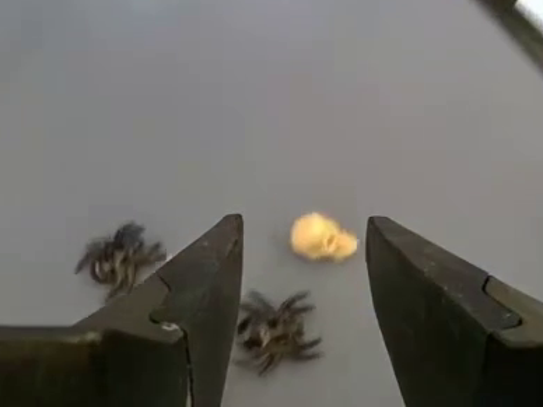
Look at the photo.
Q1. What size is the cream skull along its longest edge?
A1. Around 2.6 centimetres.

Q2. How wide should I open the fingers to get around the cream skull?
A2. Around 1.7 centimetres.

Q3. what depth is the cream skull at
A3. Around 16.7 centimetres.

